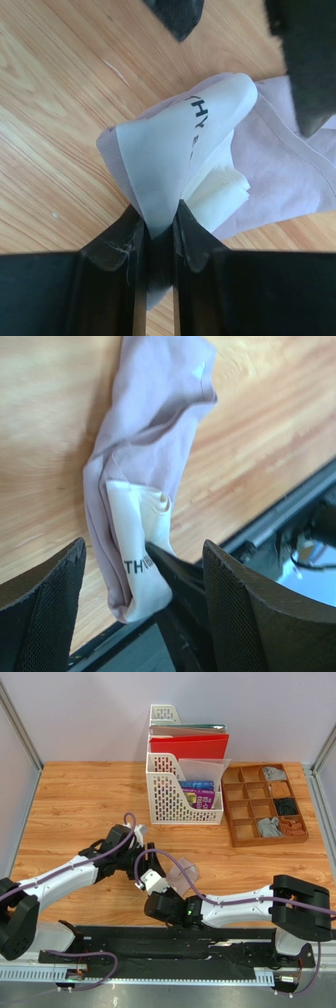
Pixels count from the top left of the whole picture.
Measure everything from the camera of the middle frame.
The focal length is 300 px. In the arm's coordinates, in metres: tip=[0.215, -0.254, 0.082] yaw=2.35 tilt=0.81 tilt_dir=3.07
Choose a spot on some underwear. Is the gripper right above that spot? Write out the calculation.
Underwear: pixel (150, 413)
Spot straight below the gripper: (107, 522)
Offset right in the picture ≈ 0.055 m
Offset up in the picture ≈ 0.055 m
Picture right, in the arm's axes = (cos(yaw), sin(yaw)) = (cos(2.35), sin(2.35)) = (-0.703, 0.711)
Picture up, in the arm's axes = (-sin(yaw), cos(yaw)) = (-0.711, -0.703)
Move = offset right × picture right + offset up × picture up = 0.055 × (-0.703, 0.711) + 0.055 × (-0.711, -0.703) = (-0.078, 0.000) m
Target = tip + move = (0.215, -0.254) + (-0.078, 0.000) = (0.137, -0.254) m
Distance to move = √((-0.078)² + 0.000²) = 0.078 m
Lined up (within 0.02 m)? 0.078 ≥ 0.02, so no
